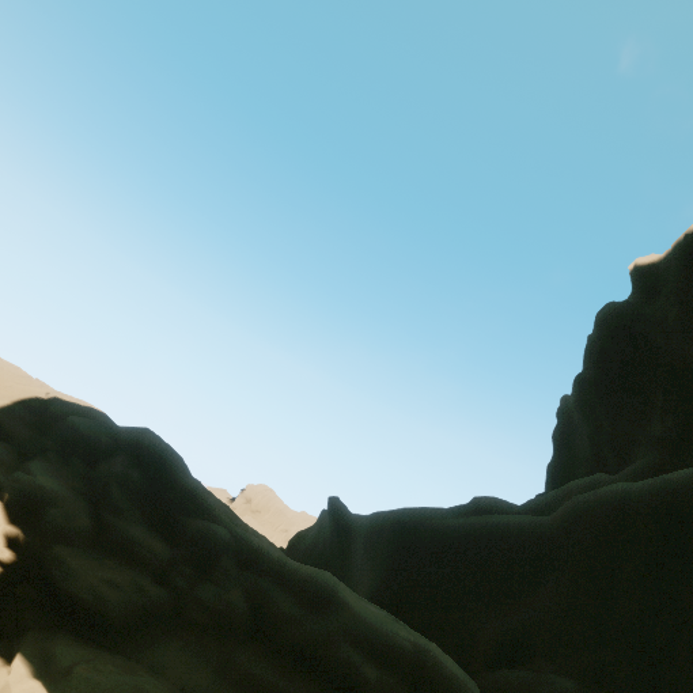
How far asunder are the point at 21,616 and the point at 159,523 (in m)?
3.43

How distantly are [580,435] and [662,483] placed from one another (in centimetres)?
1578

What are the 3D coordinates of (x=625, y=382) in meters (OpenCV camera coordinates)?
(13.85, 1.77, 22.77)

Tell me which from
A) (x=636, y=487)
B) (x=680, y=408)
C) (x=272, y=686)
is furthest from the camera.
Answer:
(x=680, y=408)

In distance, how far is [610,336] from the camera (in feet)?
84.2

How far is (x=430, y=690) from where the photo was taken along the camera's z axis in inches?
339

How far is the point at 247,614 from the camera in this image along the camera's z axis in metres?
9.07

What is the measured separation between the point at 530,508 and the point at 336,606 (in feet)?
36.3

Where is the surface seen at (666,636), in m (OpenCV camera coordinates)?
(7.57, 6.91, 11.09)

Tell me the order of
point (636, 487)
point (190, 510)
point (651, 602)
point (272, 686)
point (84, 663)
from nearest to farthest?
point (84, 663) < point (272, 686) < point (190, 510) < point (651, 602) < point (636, 487)

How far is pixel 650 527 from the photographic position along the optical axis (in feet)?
41.3

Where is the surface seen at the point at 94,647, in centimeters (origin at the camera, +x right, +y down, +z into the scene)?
(-396, 469, 668)

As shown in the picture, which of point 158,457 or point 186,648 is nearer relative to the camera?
point 186,648

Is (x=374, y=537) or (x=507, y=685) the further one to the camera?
(x=374, y=537)

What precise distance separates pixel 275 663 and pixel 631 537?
10320mm

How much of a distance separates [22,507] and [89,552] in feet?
4.71

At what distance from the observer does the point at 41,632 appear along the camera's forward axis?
21.3 feet

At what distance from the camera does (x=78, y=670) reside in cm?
574

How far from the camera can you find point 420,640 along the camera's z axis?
30.9 feet

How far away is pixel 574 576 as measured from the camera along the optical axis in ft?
43.1

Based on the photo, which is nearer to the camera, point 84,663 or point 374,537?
point 84,663

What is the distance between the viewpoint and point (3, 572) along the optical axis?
6918 mm

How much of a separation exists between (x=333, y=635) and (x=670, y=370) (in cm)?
1986
